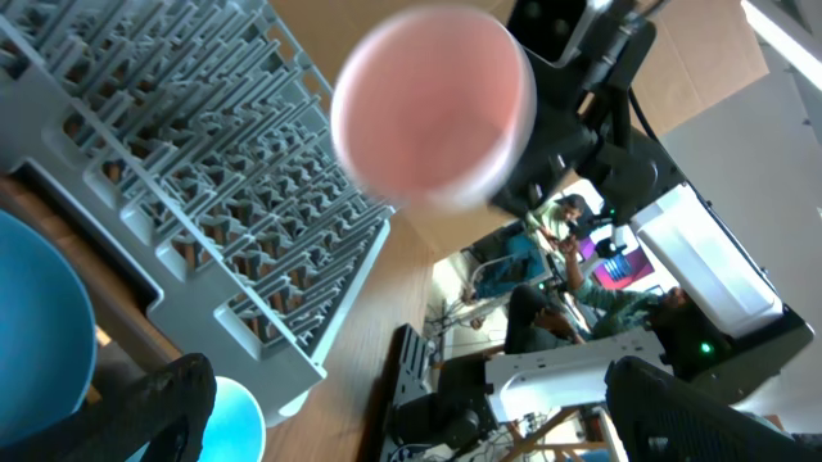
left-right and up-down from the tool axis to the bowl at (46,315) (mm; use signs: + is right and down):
[-252, 105]
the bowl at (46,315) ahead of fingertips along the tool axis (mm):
158
